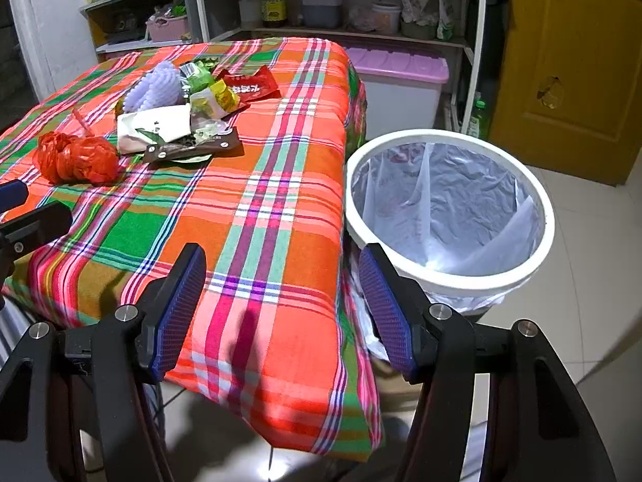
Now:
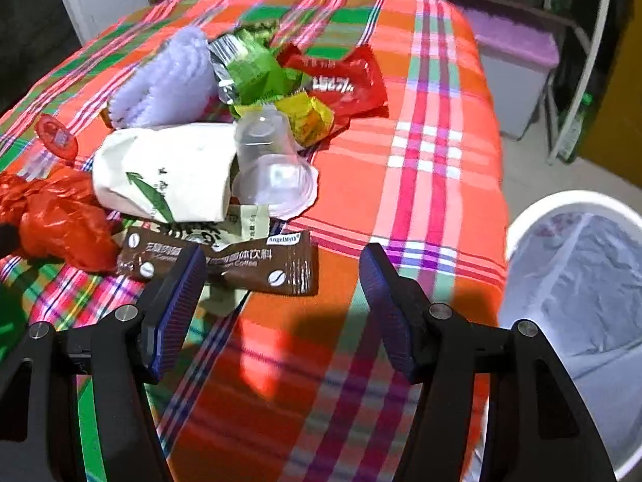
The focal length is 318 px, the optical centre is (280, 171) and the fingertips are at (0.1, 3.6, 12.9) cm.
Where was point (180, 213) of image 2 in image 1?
[167, 138]
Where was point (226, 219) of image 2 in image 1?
[189, 140]
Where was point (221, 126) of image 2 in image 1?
[184, 106]
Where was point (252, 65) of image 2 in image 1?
[200, 79]
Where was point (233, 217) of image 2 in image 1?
[191, 137]
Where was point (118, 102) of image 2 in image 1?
[131, 95]
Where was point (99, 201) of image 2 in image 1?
[117, 148]
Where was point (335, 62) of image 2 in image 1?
[249, 76]
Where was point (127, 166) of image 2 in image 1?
[135, 126]
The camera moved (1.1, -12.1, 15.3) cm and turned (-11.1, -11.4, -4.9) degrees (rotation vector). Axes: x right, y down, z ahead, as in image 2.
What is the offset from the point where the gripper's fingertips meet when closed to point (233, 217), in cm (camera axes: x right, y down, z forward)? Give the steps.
In image 1: (191, 137)
Lens distortion: small
With the camera's turn undone = (191, 137) rotated by (11.1, 11.4, 4.9) degrees = (260, 70)
Disparity in y = 70 - 217 = -147 px
Pixels from centre = 70 - 171 = -101 px
Depth = (focal length * move down - pixels from centre * move ahead) / disparity = (318 * (-12.1) - (-101) * 15.3) / (-147) = (-3847.8 - (-1545.3)) / (-147) = -2302.5 / (-147) = 15.7 cm
Right of the camera = (x - centre x) * depth / focal length = (233 - 280) * 15.7 / 318 = -2.3 cm
Down from the camera = (y - centre y) * depth / focal length = (217 - 171) * 15.7 / 318 = 2.3 cm
From the fingertips = (right, down, depth) - fingertips = (-2.3, 2.3, 15.7) - (0.1, 3.6, 12.9) = (-2.4, -1.3, 2.8) cm
Would closing now pinch that exact spot? no
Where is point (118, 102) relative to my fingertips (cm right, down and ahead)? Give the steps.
In image 1: (131, 95)
Lens distortion: noticeable, but triangulation still works here
With the camera's turn undone = (131, 95) rotated by (11.1, 11.4, 4.9) degrees = (205, 24)
Disparity in x = 205 - 118 = 87 px
Pixels from centre = 205 - 280 = -75 px
Depth = (focal length * move right - pixels from centre * move ahead) / disparity = (318 * 1.1 - (-75) * 15.3) / 87 = (349.8 - (-1147.5)) / 87 = 1497.3 / 87 = 17.2 cm
Right of the camera: about -9.9 cm
Down from the camera: about -4.2 cm
From the fingertips = (right, down, depth) - fingertips = (-9.9, -4.2, 17.2) - (0.1, 3.6, 12.9) = (-10.0, -7.8, 4.3) cm
Would closing now pinch that exact spot? no
